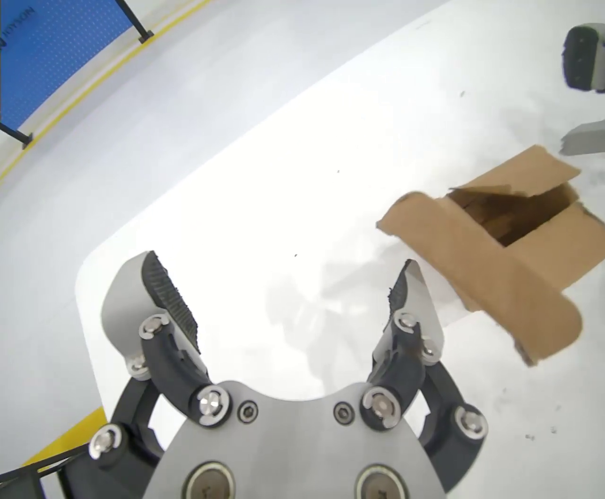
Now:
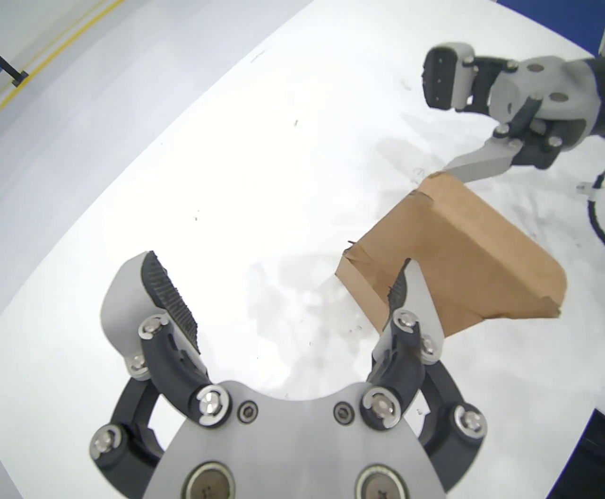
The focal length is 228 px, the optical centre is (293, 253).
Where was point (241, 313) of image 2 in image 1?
[374, 274]
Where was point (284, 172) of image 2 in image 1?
[444, 141]
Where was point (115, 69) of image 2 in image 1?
[233, 41]
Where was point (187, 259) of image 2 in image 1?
[324, 208]
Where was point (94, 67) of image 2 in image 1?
[215, 36]
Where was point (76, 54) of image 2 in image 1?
[200, 22]
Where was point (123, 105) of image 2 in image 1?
[234, 75]
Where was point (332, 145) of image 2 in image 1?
[502, 124]
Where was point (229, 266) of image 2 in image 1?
[369, 224]
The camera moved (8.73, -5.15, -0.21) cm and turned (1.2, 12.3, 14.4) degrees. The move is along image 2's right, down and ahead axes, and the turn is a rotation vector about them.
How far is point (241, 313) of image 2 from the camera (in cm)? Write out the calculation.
Same point in image 1: (374, 274)
Lens distortion: small
Corrected for the turn = (374, 274) rotated by (-1.2, -12.3, -14.4) degrees = (326, 264)
Parallax in x = 326 - 241 = 85 px
Pixels from centre = 326 - 293 = 33 px
Depth = (focal length * move right - pixels from centre * move ahead) / parallax = (228 * 8.73 - 33 * (-0.21)) / 85 = (1990.44 - (-6.93)) / 85 = 1997.37 / 85 = 23.5 cm
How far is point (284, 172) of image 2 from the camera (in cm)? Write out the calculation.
Same point in image 1: (444, 141)
Lens distortion: too large to triangulate
Depth by eye ≈ 27.4 cm
